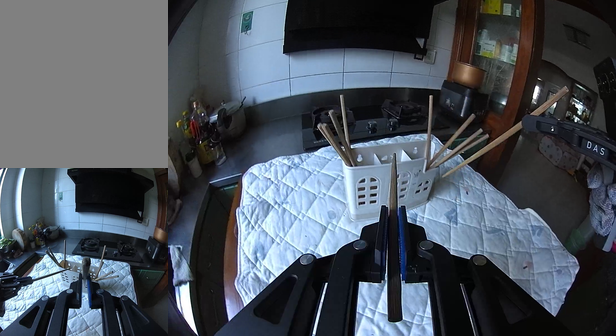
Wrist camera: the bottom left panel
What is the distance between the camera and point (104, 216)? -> ~0.976 m
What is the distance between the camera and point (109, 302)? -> ~0.060 m
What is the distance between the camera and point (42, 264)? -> ~0.571 m
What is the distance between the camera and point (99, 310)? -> ~0.290 m
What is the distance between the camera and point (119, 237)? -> ~1.034 m
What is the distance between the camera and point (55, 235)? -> ~1.074 m
